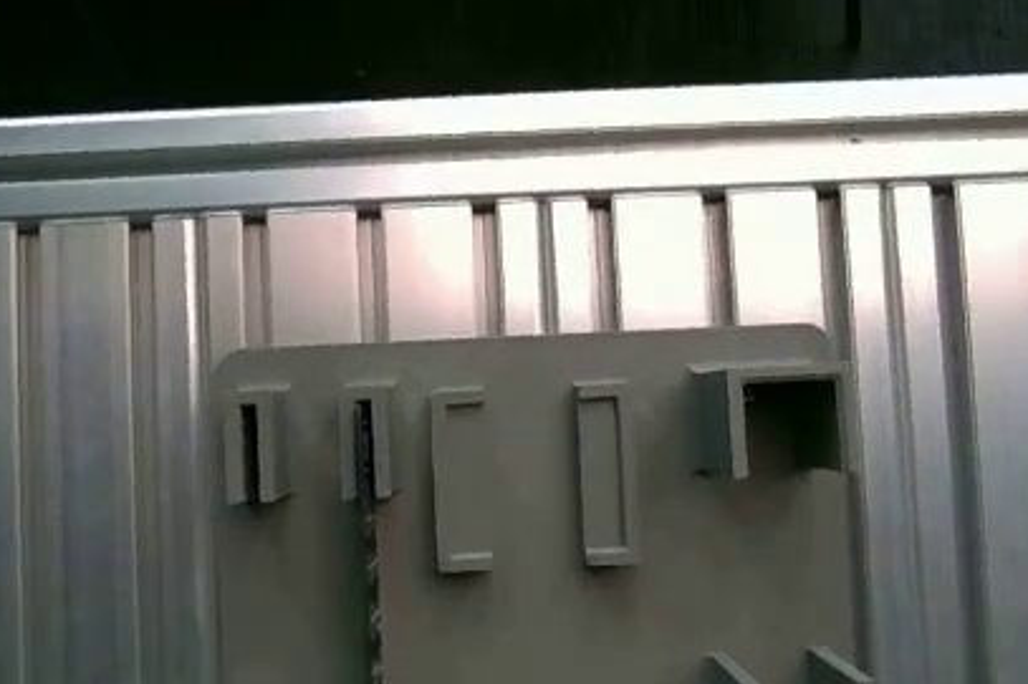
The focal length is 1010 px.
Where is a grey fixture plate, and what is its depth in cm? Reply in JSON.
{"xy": [561, 594], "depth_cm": 33.2}
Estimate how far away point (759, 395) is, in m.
0.335
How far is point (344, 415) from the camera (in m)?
0.313
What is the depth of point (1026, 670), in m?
0.336
